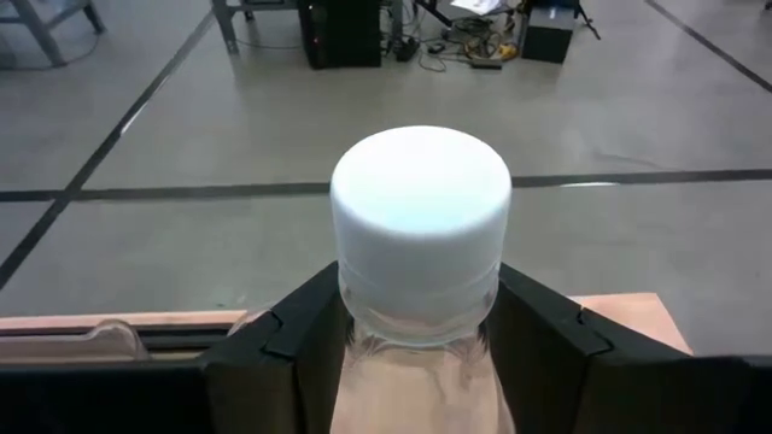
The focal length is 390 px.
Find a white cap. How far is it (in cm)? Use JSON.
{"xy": [422, 181], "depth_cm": 6.6}
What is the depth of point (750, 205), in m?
1.704
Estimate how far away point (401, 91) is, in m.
2.415
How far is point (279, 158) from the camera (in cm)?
194.8
